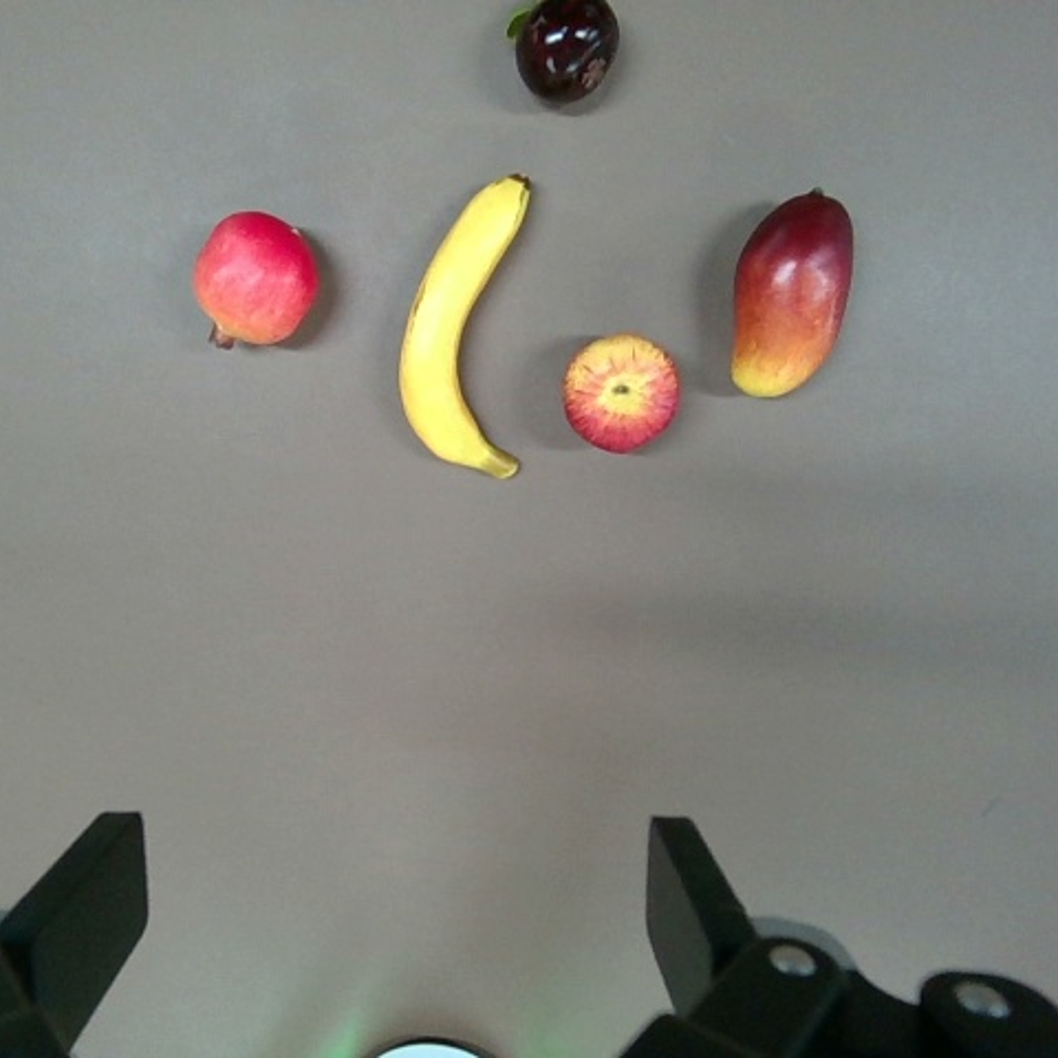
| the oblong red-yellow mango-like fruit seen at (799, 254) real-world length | 11.4 centimeters |
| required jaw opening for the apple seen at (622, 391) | 6.9 centimeters |
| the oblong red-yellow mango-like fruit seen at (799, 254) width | 6.4 centimeters |
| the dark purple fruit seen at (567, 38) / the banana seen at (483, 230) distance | 11.6 centimeters |
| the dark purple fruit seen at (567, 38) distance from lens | 49.2 centimeters |
